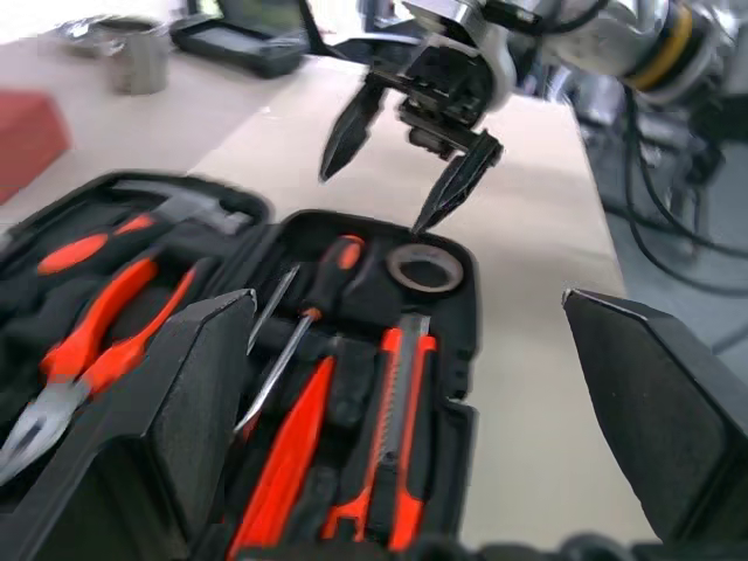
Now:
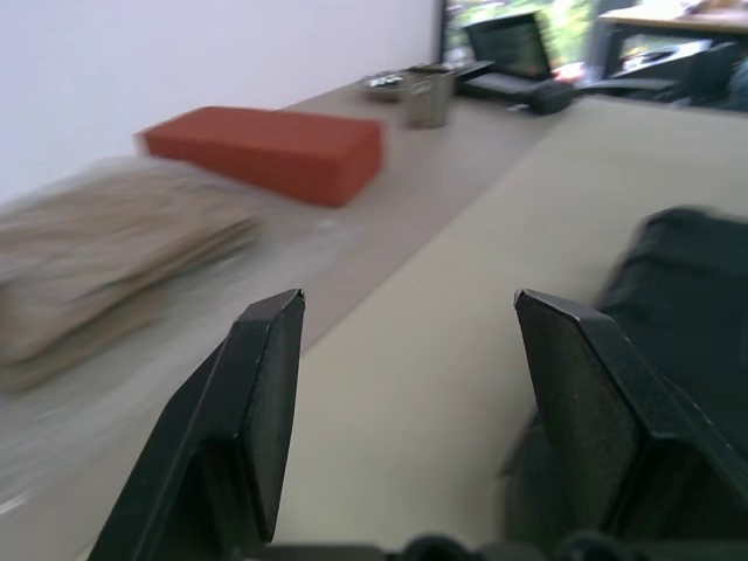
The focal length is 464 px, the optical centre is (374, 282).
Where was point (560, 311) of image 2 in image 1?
on the gripper
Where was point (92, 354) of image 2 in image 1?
out of view
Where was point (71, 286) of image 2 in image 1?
out of view
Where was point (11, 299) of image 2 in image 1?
out of view
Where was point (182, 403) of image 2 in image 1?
on the gripper
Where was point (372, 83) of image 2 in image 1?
[68, 34]
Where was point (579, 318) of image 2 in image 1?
on the gripper
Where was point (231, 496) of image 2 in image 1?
on the gripper
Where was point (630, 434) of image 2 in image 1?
on the gripper
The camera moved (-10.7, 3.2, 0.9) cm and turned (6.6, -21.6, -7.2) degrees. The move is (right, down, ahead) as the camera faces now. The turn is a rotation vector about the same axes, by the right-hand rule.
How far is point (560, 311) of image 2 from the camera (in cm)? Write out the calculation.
Match in image 1: it moves with the camera, so can't triangulate
Depth ~ 8.1 cm
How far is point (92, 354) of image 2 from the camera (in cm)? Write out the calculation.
Match in image 1: out of view, so can't triangulate
Depth ~ 25.8 cm
